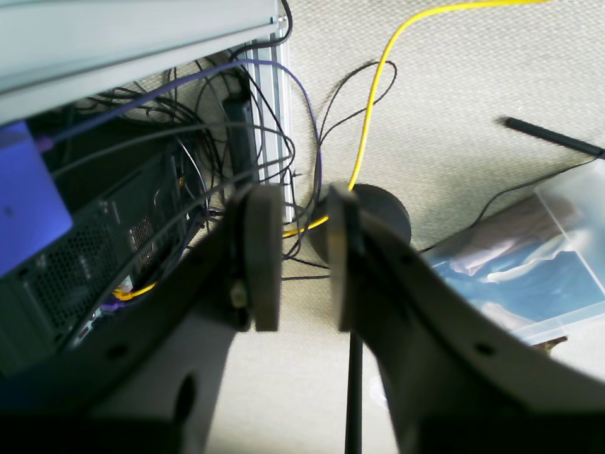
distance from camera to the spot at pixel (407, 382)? 7.3 centimetres.
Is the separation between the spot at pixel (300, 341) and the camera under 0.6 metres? No.
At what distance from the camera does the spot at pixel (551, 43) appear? 51.5 centimetres.
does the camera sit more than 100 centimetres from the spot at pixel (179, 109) No.
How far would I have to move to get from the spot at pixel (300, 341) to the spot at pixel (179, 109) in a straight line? 71.6 centimetres.
